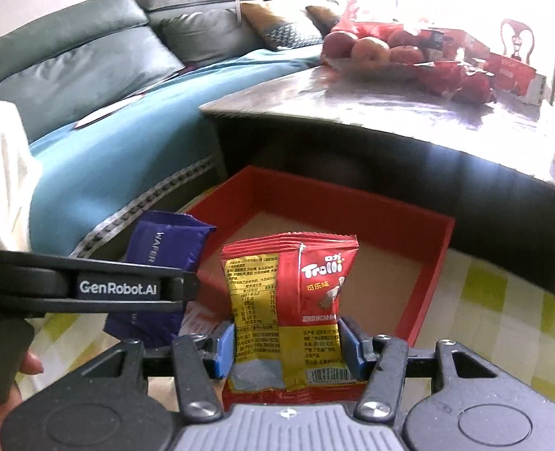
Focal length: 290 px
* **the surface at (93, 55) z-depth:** 73.4 centimeters.
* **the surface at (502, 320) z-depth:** 23.6 centimeters.
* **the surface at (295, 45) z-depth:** 119.8 centimeters.
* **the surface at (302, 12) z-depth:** 134.8 centimeters.
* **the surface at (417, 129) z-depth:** 29.4 centimeters.
